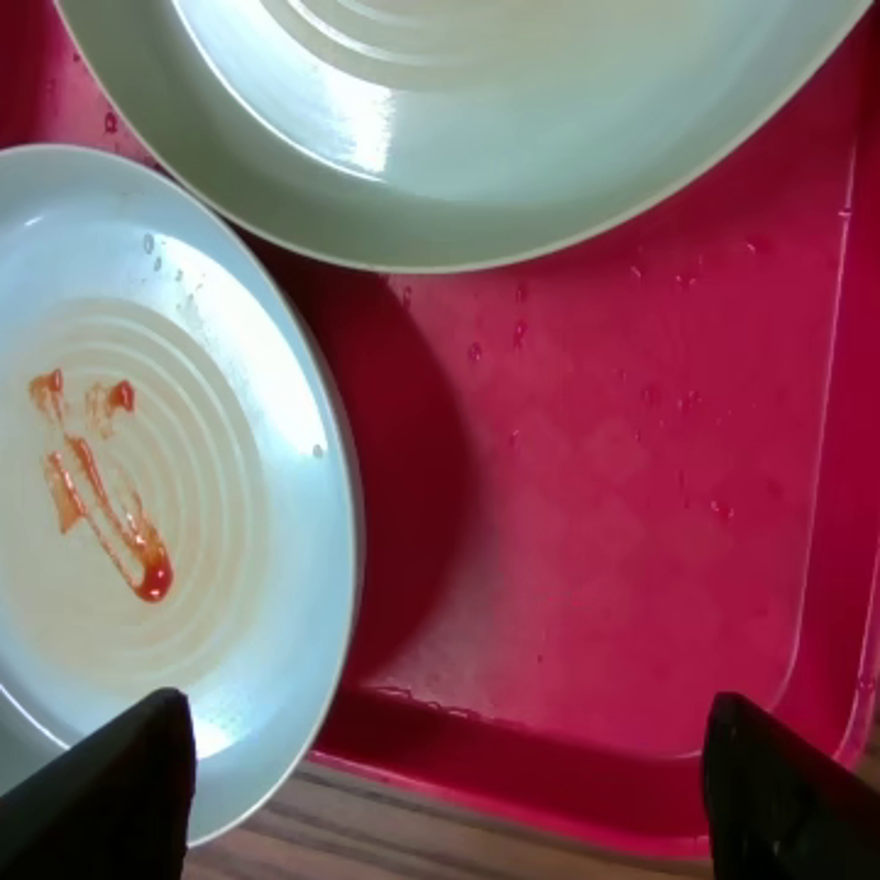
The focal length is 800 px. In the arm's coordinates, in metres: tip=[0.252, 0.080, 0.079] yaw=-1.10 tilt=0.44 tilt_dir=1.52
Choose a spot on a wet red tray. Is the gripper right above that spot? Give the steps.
Wet red tray: at (636, 402)
Spot straight below the gripper: (600, 516)
Gap right in the image ≈ 0.006 m
Gap up in the image ≈ 0.026 m
Image right, in the arm's axes = (cos(yaw), sin(yaw)) = (cos(-1.10), sin(-1.10)) = (0.454, -0.891)
Image up, in the arm's axes = (-sin(yaw), cos(yaw)) = (0.891, 0.454)
Move = gap right × image right + gap up × image up = 0.006 × (0.454, -0.891) + 0.026 × (0.891, 0.454) = (0.026, 0.006) m
New position = tip + move = (0.252, 0.080) + (0.026, 0.006) = (0.278, 0.086) m
Distance to move = √(0.026² + 0.006²) = 0.027 m
Lined up (within 0.02 m)? 0.027 ≥ 0.02, so no
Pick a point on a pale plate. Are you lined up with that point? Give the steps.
Pale plate: at (55, 267)
Spot straight below the gripper: (600, 516)
Gap right in the image ≈ -0.149 m
Gap up in the image ≈ 0.052 m
Image right, in the arm's axes = (cos(yaw), sin(yaw)) = (cos(-1.10), sin(-1.10)) = (0.454, -0.891)
Image up, in the arm's axes = (-sin(yaw), cos(yaw)) = (0.891, 0.454)
Move = gap right × image right + gap up × image up = -0.149 × (0.454, -0.891) + 0.052 × (0.891, 0.454) = (-0.021, 0.156) m
New position = tip + move = (0.252, 0.080) + (-0.021, 0.156) = (0.231, 0.236) m
Distance to move = √((-0.021)² + 0.156²) = 0.157 m
Lined up (within 0.02 m)? 0.157 ≥ 0.02, so no
